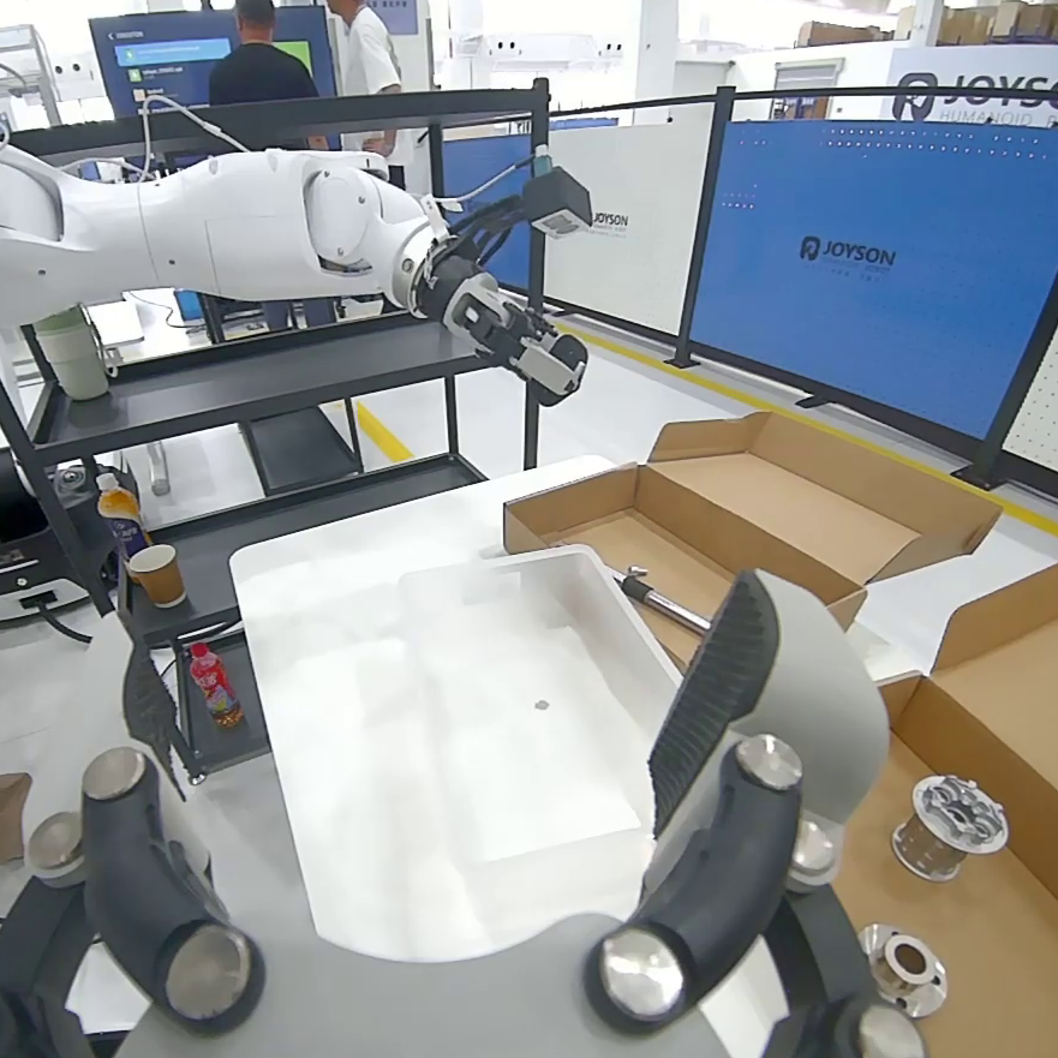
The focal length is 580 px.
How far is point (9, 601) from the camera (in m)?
1.622
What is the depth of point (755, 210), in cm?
236.1
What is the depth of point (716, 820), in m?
0.070
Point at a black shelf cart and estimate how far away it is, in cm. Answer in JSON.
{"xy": [240, 388], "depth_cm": 95.7}
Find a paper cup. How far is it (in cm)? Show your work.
Location: (156, 578)
Opposite edges: (146, 547), (163, 606)
Size in the image = sqrt((163 - 146)^2 + (606 - 547)^2) = 61 px
True size: about 11.7 cm
Depth = focal length * true size / size in the image = 580 * 11.7 / 61 = 111.2 cm
